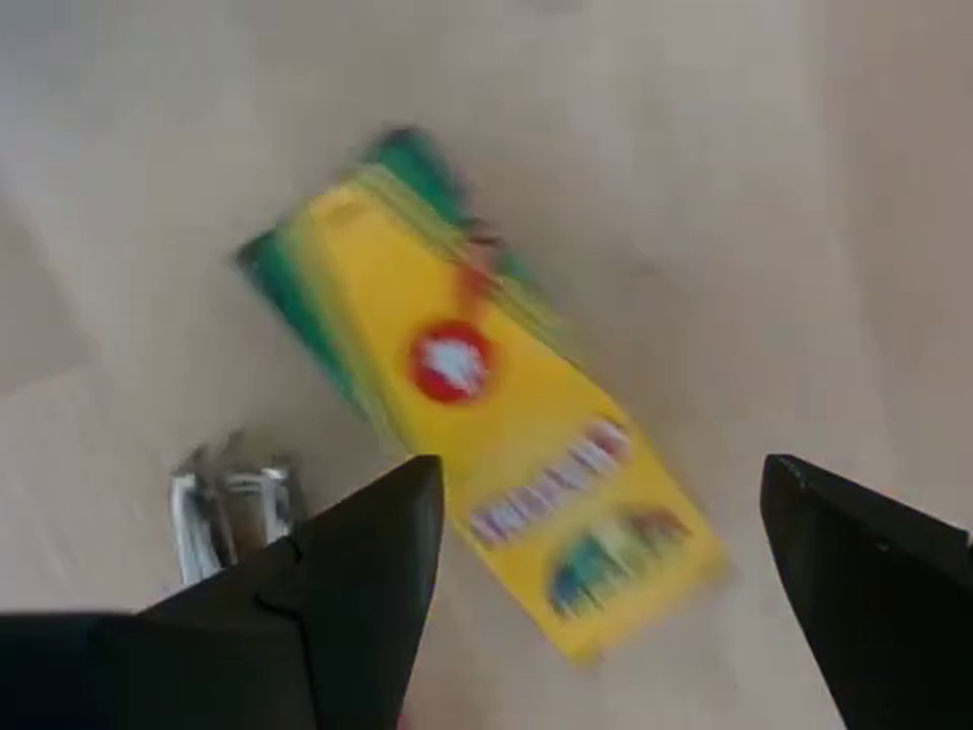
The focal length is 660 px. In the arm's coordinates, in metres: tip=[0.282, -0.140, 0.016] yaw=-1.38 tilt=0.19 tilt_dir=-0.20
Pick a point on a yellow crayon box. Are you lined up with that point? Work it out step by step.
Yellow crayon box: pixel (485, 477)
Going straight down, the gripper lands at: (593, 458)
Gap right in the picture ~ -0.020 m
Gap up in the picture ~ -0.003 m
Picture right, in the arm's axes = (cos(yaw), sin(yaw)) = (cos(-1.38), sin(-1.38)) = (0.190, -0.982)
Picture up, in the arm's axes = (-sin(yaw), cos(yaw)) = (0.982, 0.190)
Move = gap right * picture right + gap up * picture up = -0.020 * (0.190, -0.982) + (-0.003) * (0.982, 0.190) = (-0.007, 0.019) m
Target = tip + move = (0.282, -0.140) + (-0.007, 0.019) = (0.275, -0.121) m
Distance to move = sqrt((-0.007)**2 + 0.019**2) = 0.02025 m
Lined up (within 0.02 m)? 0.02025 >= 0.02, so no
